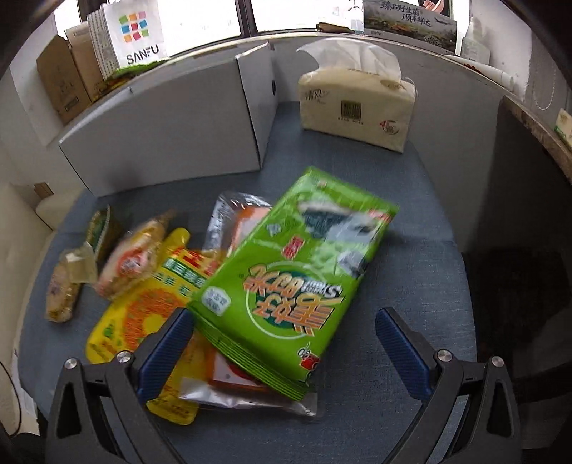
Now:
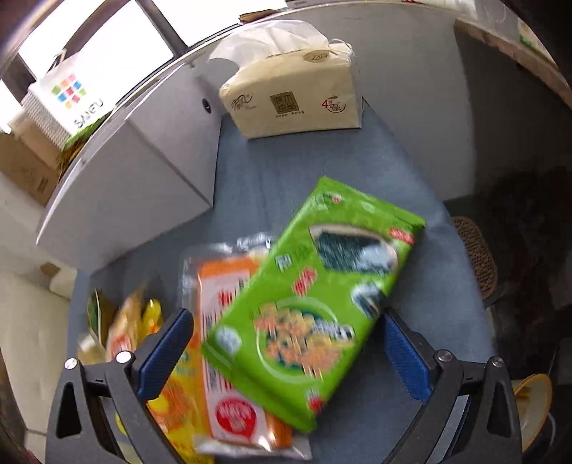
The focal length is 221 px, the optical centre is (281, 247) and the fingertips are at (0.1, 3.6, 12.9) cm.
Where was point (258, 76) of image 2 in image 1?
[339, 80]
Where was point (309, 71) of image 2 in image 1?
[382, 94]
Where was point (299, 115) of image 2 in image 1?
[358, 125]
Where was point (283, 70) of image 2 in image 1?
[361, 84]
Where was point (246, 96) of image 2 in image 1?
[322, 92]
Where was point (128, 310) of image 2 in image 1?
[153, 226]
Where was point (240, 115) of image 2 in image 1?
[307, 106]
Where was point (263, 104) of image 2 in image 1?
[332, 104]
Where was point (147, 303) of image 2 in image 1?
[172, 230]
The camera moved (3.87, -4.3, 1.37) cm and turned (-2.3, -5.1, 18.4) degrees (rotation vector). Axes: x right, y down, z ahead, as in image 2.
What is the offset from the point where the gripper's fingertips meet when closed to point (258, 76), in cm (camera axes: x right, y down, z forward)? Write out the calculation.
In image 1: (339, 80)
Lens distortion: too large to triangulate
Estimated depth: about 16.1 cm
Right of the camera: about -2.2 cm
Down from the camera: about -16.2 cm
Offset = (right, down, depth) - fingertips = (-2.2, -16.2, 16.1) - (0.1, 3.6, 12.9) = (-2.3, -19.8, 3.2) cm
Would closing now pinch that exact spot? no
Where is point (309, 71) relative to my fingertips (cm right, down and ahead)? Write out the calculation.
In image 1: (382, 94)
Lens distortion: too large to triangulate
Estimated depth: about 14.2 cm
Right of the camera: about 2.3 cm
Down from the camera: about -14.9 cm
Offset = (right, down, depth) - fingertips = (2.3, -14.9, 14.2) - (0.1, 3.6, 12.9) = (2.2, -18.5, 1.3) cm
Would closing now pinch that exact spot? no
